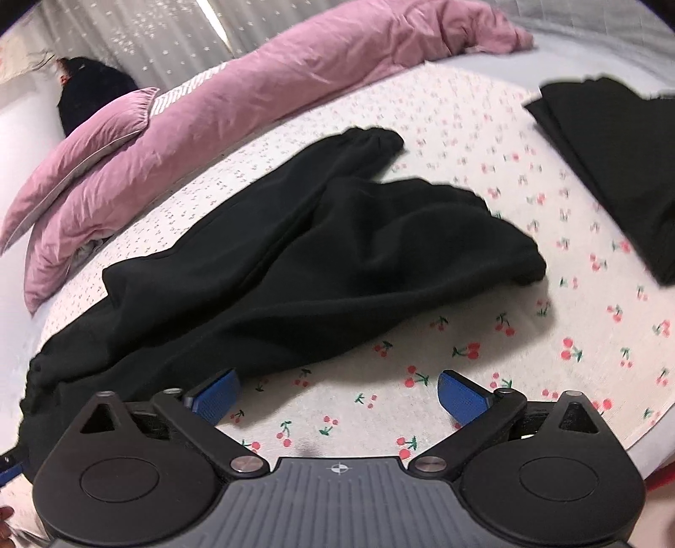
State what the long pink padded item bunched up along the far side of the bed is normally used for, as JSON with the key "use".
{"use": "keeping warm while sleeping"}
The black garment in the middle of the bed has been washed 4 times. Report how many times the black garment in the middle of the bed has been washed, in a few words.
4 times
Which is at less depth: the spot at <275, 107> or the pants located at <317, 252>? Use a full sentence.
For the spot at <275, 107> versus the pants located at <317, 252>, closer to the camera is the pants located at <317, 252>.
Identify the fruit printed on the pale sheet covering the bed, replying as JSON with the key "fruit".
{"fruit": "cherries"}
What's the distance to the spot located at <464, 337> from the camera position? Use cm. Use a full sentence.
The camera depth at the spot located at <464, 337> is 17.2cm.
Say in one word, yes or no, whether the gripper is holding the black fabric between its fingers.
no
